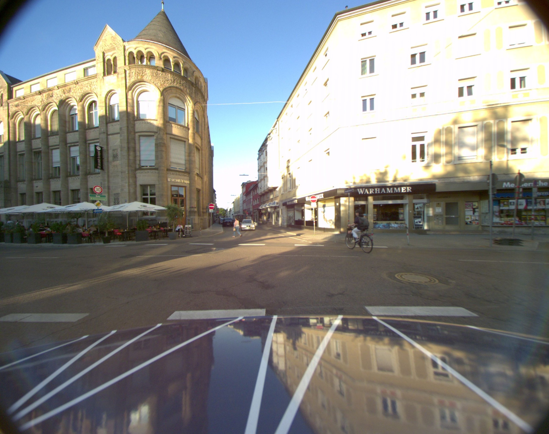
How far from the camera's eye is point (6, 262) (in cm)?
834

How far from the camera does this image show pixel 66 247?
13.3 meters

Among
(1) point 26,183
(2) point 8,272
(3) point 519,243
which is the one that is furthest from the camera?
(1) point 26,183

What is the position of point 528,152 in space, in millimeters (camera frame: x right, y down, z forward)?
(16585, -4382, 12654)

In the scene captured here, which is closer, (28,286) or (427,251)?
(28,286)

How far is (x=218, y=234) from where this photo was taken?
2028 cm

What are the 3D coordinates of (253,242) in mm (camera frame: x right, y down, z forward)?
(-1397, 1492, 12395)

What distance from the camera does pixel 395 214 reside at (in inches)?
709

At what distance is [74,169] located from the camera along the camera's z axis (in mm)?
24749

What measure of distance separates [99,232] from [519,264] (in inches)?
968

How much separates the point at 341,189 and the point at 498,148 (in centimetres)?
1020

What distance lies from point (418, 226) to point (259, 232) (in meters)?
14.4

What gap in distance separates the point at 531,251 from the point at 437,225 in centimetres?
629

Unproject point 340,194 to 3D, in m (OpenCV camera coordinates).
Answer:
(5.04, -1.89, 14.94)

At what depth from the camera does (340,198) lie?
15.5 metres

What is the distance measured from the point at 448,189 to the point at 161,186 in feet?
84.1

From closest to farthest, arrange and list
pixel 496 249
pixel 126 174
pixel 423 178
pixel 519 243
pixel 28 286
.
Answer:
pixel 28 286 < pixel 496 249 < pixel 519 243 < pixel 423 178 < pixel 126 174

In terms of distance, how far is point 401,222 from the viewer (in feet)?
58.8

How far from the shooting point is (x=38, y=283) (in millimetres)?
5462

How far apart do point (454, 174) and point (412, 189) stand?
117 inches

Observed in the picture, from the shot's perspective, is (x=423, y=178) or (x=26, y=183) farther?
(x=26, y=183)

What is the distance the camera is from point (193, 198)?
23524 millimetres

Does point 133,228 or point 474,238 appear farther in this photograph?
point 133,228
